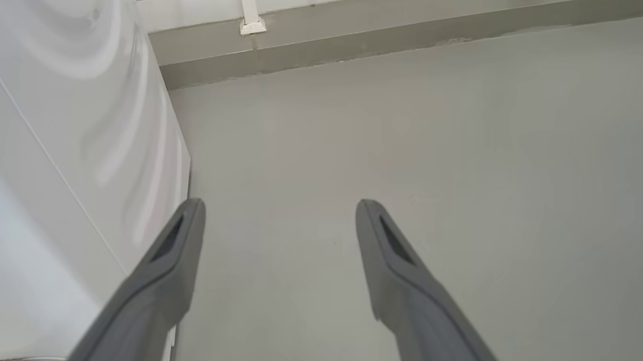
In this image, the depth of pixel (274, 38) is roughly 97.4 cm.
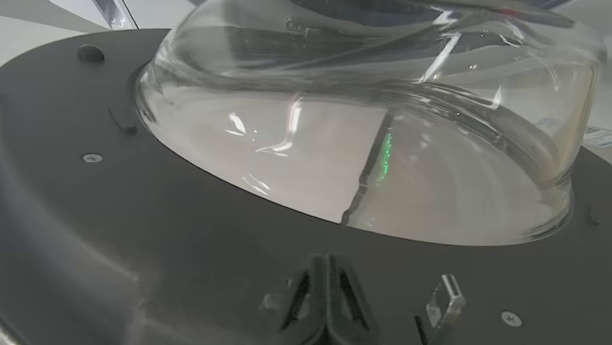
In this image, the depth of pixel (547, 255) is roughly 15.6 cm.
